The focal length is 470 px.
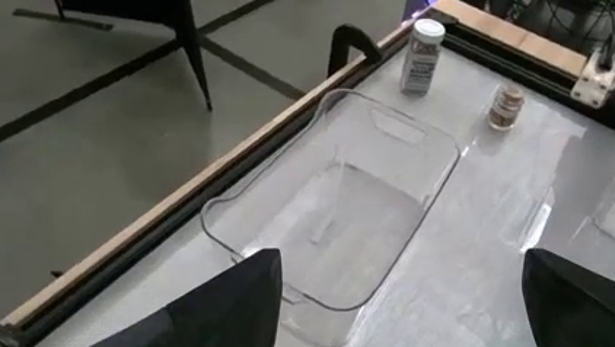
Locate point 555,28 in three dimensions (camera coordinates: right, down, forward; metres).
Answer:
(1.323, -0.775, 2.392)

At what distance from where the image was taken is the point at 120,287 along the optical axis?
498 mm

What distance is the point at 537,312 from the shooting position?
9.3cm

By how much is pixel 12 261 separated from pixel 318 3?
1.95m

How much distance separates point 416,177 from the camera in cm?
61.7

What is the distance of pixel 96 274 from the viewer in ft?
1.63

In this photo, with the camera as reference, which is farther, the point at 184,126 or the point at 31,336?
the point at 184,126

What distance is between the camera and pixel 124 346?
0.07 meters

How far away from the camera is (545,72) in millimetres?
779

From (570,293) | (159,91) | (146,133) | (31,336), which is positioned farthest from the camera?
(159,91)

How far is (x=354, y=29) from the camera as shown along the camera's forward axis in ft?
2.52

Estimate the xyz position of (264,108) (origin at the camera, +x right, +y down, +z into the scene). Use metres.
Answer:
(-0.176, -0.275, 2.064)

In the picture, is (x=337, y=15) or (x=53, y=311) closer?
(x=53, y=311)

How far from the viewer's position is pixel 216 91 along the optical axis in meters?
2.12

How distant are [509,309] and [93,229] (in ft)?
4.73

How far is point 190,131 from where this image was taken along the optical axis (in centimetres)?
193.8

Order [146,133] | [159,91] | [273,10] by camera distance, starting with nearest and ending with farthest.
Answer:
[146,133] < [159,91] < [273,10]

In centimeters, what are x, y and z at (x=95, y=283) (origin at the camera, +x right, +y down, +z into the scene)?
(-20.8, 11.0, 48.9)

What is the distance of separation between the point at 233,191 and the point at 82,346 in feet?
0.74

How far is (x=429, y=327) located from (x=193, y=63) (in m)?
1.69

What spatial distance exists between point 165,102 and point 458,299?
1.78 m

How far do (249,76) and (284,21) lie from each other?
1.712 feet

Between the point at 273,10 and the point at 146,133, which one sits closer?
the point at 146,133
